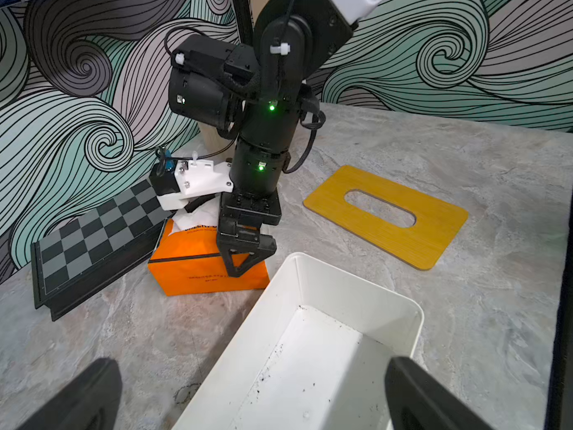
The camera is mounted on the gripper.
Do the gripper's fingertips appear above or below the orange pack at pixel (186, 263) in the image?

Below

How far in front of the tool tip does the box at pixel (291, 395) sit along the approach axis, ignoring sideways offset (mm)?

About 117 millimetres

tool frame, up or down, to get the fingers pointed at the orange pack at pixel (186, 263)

Down

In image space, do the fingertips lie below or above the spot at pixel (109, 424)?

Above

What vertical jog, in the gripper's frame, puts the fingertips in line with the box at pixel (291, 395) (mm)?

Down 203 millimetres

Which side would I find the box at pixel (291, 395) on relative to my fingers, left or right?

Right

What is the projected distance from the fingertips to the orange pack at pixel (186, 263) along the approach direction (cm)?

About 22.7 centimetres

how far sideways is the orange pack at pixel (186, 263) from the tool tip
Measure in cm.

Left 8.3 centimetres

